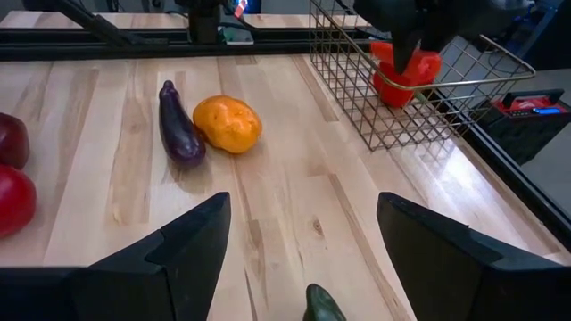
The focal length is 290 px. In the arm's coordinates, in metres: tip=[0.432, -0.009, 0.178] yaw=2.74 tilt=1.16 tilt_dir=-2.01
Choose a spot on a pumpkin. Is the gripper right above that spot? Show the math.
Pumpkin: pixel (227, 120)
Going straight down, the gripper lands: below the image
Error right in the image ≈ -0.068 m
Error up in the image ≈ 0.206 m
Image right, in the arm's axes = (cos(yaw), sin(yaw)) = (cos(2.74), sin(2.74)) = (-0.920, 0.391)
Image up, in the arm's axes = (-sin(yaw), cos(yaw)) = (-0.391, -0.920)
Move = error right × image right + error up × image up = -0.068 × (-0.920, 0.391) + 0.206 × (-0.391, -0.920) = (-0.018, -0.216) m
Target = tip + move = (0.432, -0.009) + (-0.018, -0.216) = (0.414, -0.225) m
Length of the move = √((-0.018)² + (-0.216)²) = 0.217 m
Lined up (within 0.02 m)? 0.217 ≥ 0.02, so no
